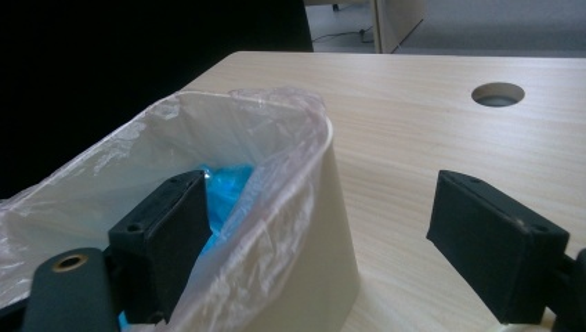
The liner at pixel (274, 190) has a depth from the camera of 4.8 inches.
In this image, the depth of the wall at pixel (325, 249) is roughly 6.4 inches.
Going straight from the wall at pixel (325, 249) to the liner at pixel (274, 190) covers 2.3 inches.
The 3D distance between the spot at pixel (448, 228) and the spot at pixel (355, 273) comes to 5.4 inches.
By my estimate, the spot at pixel (360, 310) is 8.5 inches from the camera.
Of the spot at pixel (440, 296) and the spot at pixel (441, 114), the lower depth value goes to the spot at pixel (440, 296).
The distance separating the spot at pixel (209, 49) and the spot at pixel (441, 114) is roughly 45.3 inches.
When the spot at pixel (209, 49) and the spot at pixel (355, 273) are compared by camera distance, the farther is the spot at pixel (209, 49).
